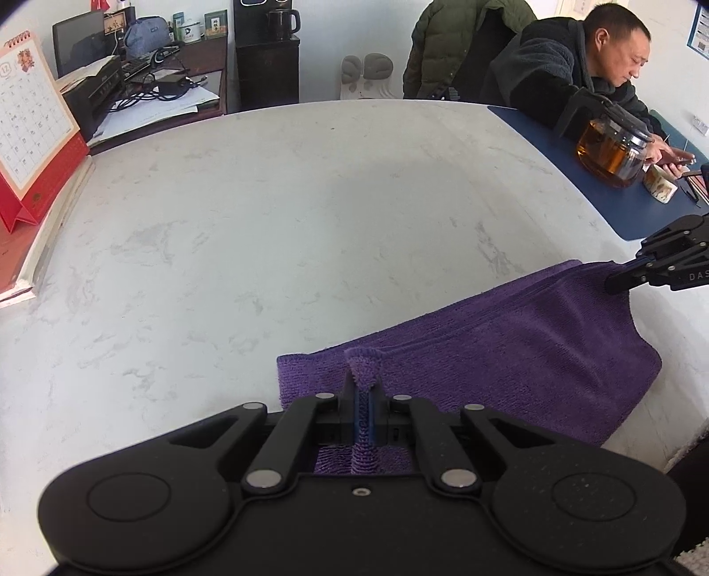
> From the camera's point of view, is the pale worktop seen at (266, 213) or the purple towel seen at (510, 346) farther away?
The pale worktop is the more distant one.
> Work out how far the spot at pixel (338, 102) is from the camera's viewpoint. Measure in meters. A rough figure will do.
Estimated at 0.47 m.
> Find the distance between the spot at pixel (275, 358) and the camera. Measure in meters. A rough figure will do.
It's about 0.22 m away.
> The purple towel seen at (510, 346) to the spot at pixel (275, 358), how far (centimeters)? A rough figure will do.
About 18 cm, straight-line.
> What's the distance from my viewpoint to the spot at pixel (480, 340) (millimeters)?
Roughly 236 mm from the viewpoint.
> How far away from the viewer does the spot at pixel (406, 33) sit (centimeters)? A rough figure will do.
Estimated at 145 cm.
